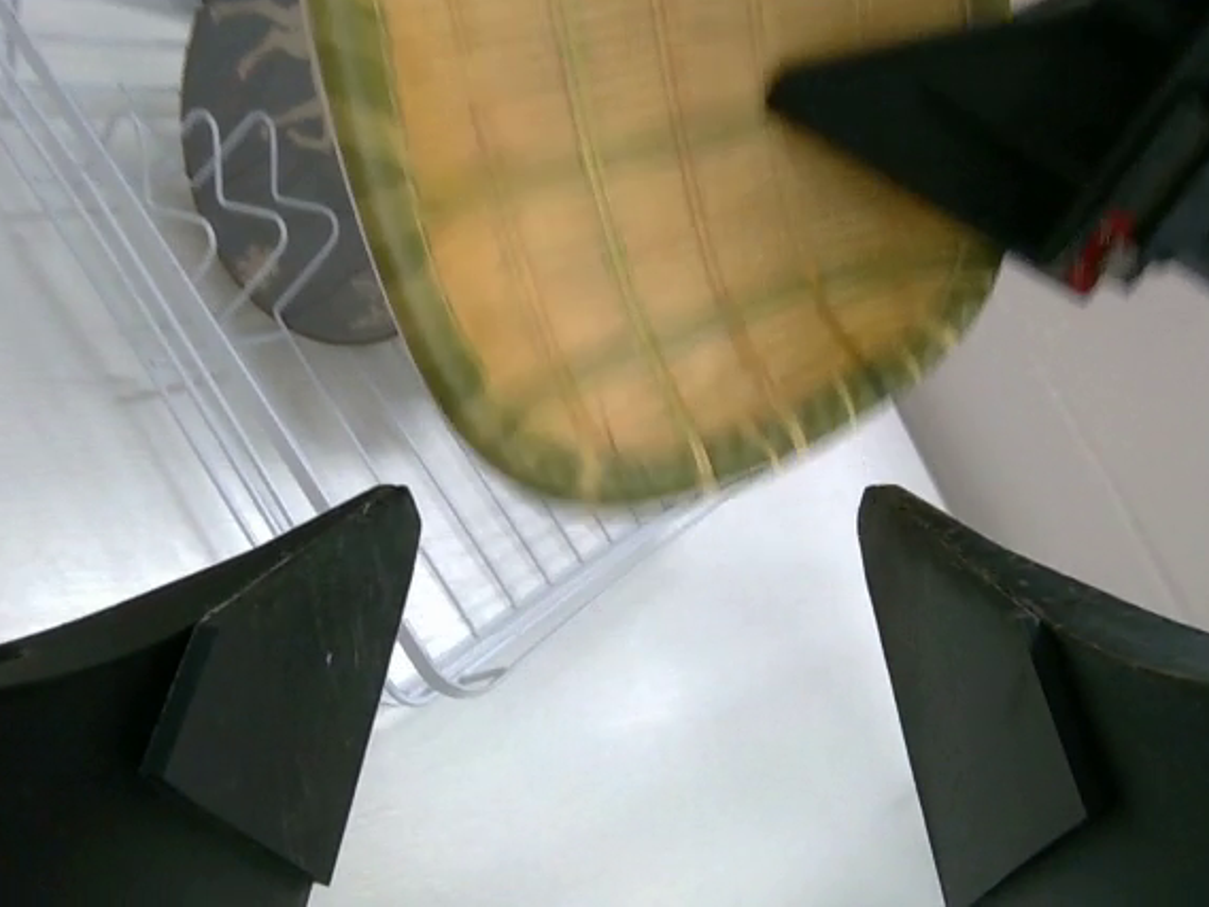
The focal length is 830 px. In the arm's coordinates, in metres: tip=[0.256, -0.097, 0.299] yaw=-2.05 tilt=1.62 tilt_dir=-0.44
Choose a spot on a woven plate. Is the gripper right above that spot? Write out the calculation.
Woven plate: at (649, 292)
Going straight down, the gripper lands at: (191, 853)
Offset right in the image ≈ 0.007 m
Offset up in the image ≈ 0.068 m
Image right, in the arm's axes = (cos(yaw), sin(yaw)) = (cos(-2.05), sin(-2.05)) = (-0.461, -0.887)
Image up, in the arm's axes = (-sin(yaw), cos(yaw)) = (0.887, -0.461)
Move = offset right * image right + offset up * image up = 0.007 * (-0.461, -0.887) + 0.068 * (0.887, -0.461) = (0.057, -0.038) m
Target = tip + move = (0.256, -0.097) + (0.057, -0.038) = (0.313, -0.135) m
Length of the move = sqrt(0.057^2 + (-0.038)^2) = 0.069 m
Lined up (within 0.02 m)? 0.069 >= 0.02, so no
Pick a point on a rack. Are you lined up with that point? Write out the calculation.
Rack: at (285, 423)
Going straight down, the gripper lands at: (191, 853)
Offset right in the image ≈ -0.027 m, ignoring height (the point only appears right of the landing spot because of the viewpoint)
Offset up in the image ≈ 0.206 m
Image right, in the arm's axes = (cos(yaw), sin(yaw)) = (cos(-2.05), sin(-2.05)) = (-0.461, -0.887)
Image up, in the arm's axes = (-sin(yaw), cos(yaw)) = (0.887, -0.461)
Move = offset right * image right + offset up * image up = -0.027 * (-0.461, -0.887) + 0.206 * (0.887, -0.461) = (0.195, -0.071) m
Target = tip + move = (0.256, -0.097) + (0.195, -0.071) = (0.451, -0.168) m
Length of the move = sqrt(0.195^2 + (-0.071)^2) = 0.208 m
Lined up (within 0.02 m)? 0.208 >= 0.02, so no
